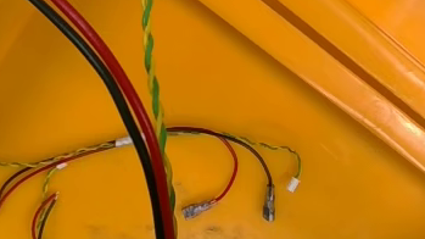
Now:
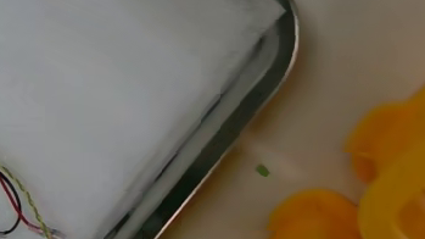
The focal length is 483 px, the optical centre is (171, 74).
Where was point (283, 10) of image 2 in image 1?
out of view
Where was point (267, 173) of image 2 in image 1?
out of view
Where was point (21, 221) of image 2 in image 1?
out of view
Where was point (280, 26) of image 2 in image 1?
out of view
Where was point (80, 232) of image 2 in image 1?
out of view
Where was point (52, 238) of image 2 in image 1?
out of view
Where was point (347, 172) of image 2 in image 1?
out of view
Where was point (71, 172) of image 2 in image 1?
out of view
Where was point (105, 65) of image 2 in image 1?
out of view
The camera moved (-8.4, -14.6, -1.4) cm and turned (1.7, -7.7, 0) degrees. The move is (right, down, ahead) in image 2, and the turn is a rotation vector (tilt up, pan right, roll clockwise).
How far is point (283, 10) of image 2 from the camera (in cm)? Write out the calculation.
Match in image 1: out of view, so can't triangulate
Depth by eye ≈ 20.6 cm
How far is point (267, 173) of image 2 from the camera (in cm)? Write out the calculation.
Match in image 1: out of view, so can't triangulate
Depth by eye ≈ 26.7 cm
